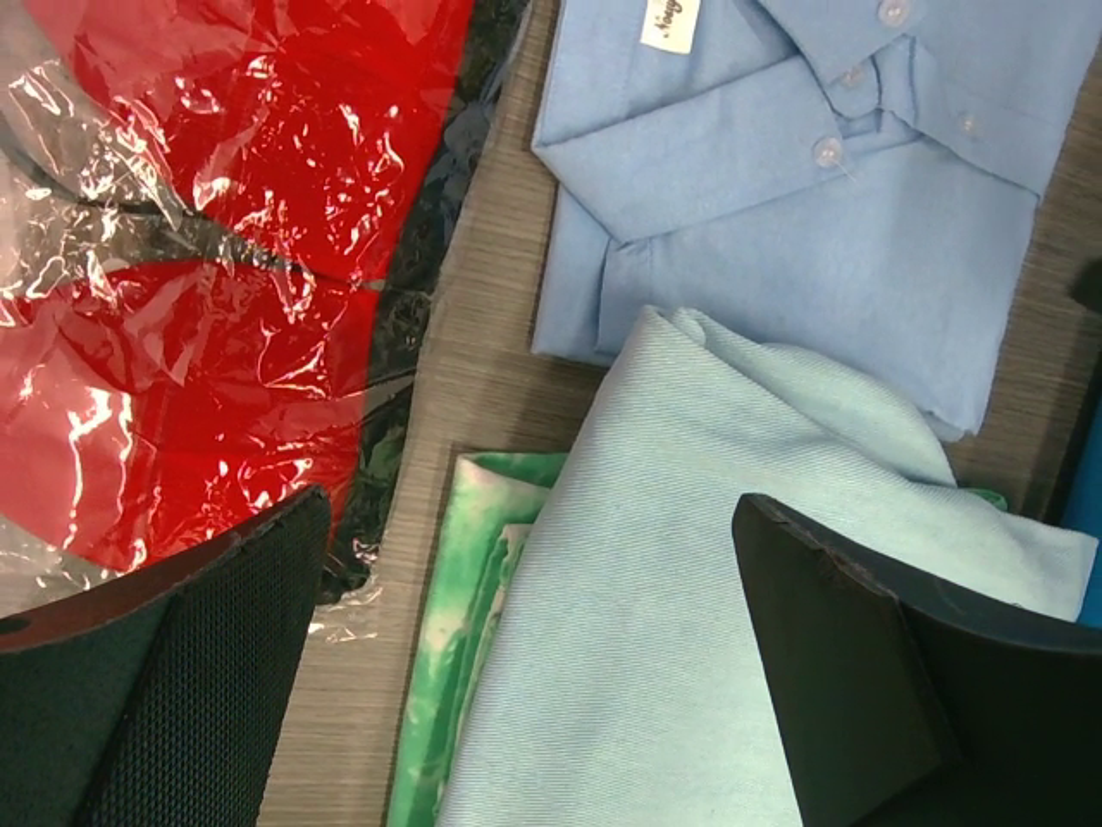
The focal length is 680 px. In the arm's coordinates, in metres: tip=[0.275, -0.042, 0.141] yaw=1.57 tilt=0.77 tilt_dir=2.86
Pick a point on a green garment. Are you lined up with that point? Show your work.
Green garment: at (500, 490)
Where the gripper would land if it went straight down: (457, 416)
Error right in the image: about 0.015 m
Error up in the image: about -0.028 m
Image right, in the arm's axes = (cos(yaw), sin(yaw)) = (cos(1.57), sin(1.57)) = (0.001, 1.000)
Image up, in the arm's axes = (-sin(yaw), cos(yaw)) = (-1.000, 0.001)
Move = error right * image right + error up * image up = 0.015 * (0.001, 1.000) + (-0.028) * (-1.000, 0.001) = (0.028, 0.015) m
Target = tip + move = (0.275, -0.042) + (0.028, 0.015) = (0.303, -0.027) m
Length of the move = sqrt(0.028^2 + 0.015^2) = 0.032 m
Lined up (within 0.02 m)? 0.032 >= 0.02, so no
